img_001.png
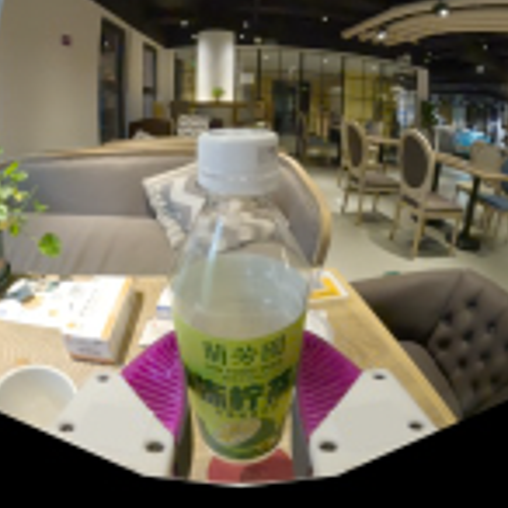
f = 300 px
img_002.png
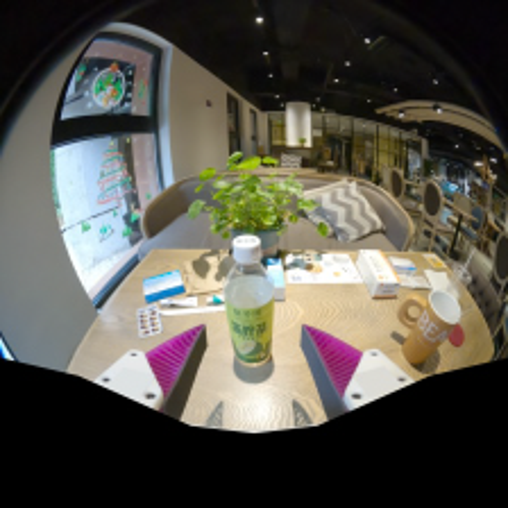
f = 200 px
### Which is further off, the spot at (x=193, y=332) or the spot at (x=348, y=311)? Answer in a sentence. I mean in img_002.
The spot at (x=348, y=311) is further.

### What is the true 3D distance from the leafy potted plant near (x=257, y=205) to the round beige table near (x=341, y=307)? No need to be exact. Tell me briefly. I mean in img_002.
Roughly 0.3m in a straight line.

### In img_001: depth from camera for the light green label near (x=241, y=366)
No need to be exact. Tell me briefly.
0.1m or so.

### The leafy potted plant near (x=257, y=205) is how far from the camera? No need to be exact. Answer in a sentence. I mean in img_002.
I'd estimate 0.4m.

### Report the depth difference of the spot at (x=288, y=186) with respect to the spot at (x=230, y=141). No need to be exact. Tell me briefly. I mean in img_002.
Approximately -3.0m.

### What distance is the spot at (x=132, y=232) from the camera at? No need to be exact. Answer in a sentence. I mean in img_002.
Its depth is about 1.3m.

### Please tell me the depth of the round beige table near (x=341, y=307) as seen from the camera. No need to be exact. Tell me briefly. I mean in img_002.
0.4m, roughly.

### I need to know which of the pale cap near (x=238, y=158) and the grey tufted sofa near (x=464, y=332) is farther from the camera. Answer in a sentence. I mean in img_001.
That would be the grey tufted sofa.

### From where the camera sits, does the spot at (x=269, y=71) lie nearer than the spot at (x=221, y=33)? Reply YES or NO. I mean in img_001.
NO

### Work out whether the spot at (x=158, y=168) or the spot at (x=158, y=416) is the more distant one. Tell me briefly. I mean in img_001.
The spot at (x=158, y=168), by depth.

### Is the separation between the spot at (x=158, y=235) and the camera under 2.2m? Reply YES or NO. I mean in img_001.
YES

